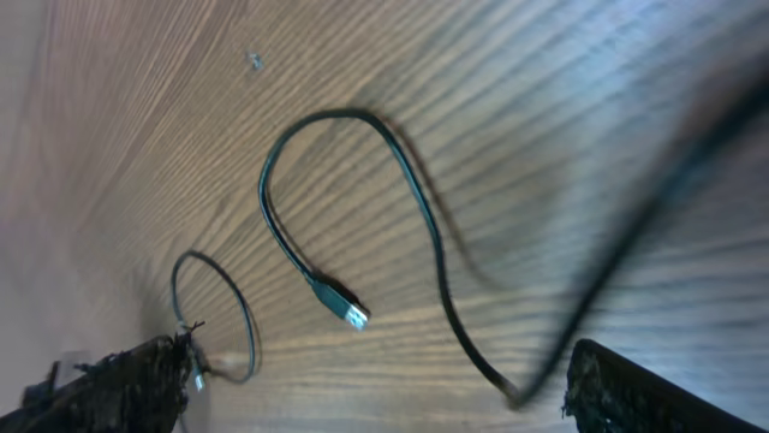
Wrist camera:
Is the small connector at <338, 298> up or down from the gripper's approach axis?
down
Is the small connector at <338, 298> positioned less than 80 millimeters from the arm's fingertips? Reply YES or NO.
NO
